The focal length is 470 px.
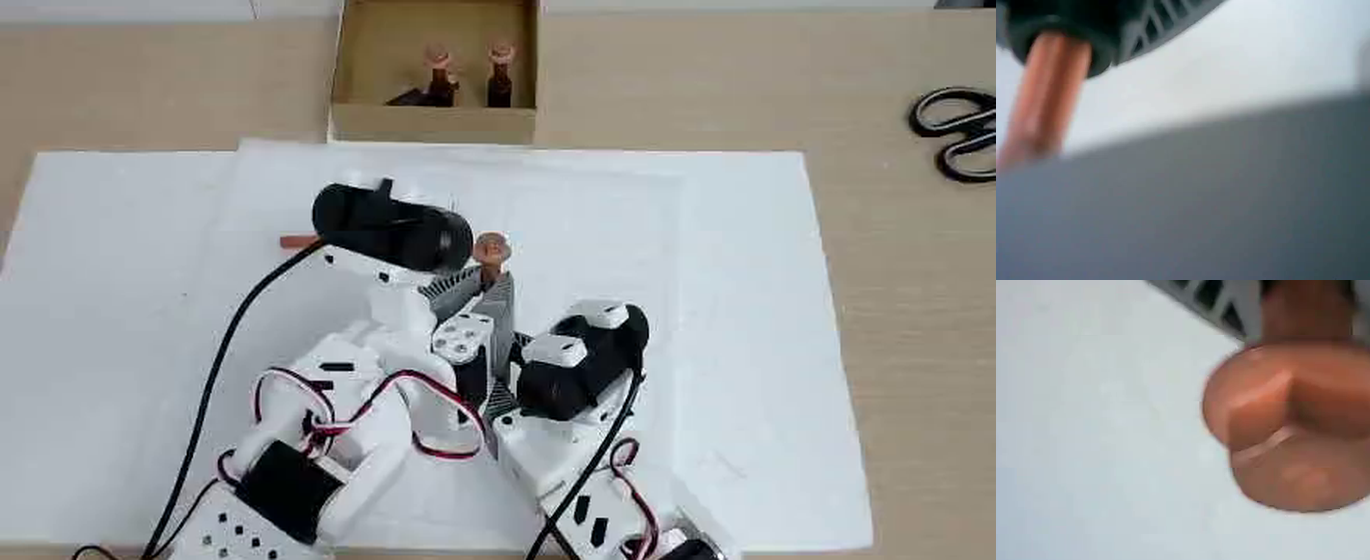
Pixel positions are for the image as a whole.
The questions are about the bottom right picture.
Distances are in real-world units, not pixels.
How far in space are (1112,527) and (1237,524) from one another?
0.075 m

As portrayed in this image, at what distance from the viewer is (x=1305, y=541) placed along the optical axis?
11.17 inches

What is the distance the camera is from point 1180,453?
302 mm

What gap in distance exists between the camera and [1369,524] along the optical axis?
0.299 meters

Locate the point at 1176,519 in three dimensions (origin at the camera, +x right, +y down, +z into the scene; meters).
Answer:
(-0.004, 0.058, 0.274)

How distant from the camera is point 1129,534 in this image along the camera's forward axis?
261 mm

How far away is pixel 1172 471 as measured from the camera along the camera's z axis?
293 millimetres

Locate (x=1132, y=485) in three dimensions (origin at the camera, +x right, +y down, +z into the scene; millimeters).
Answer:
(-31, 40, 280)

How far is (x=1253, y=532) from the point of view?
280mm

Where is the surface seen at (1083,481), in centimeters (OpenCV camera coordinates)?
(-5.9, 3.7, 27.6)

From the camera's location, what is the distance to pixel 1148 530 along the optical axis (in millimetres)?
265

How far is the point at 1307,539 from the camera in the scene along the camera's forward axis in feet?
0.935

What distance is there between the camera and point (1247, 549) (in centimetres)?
27.2
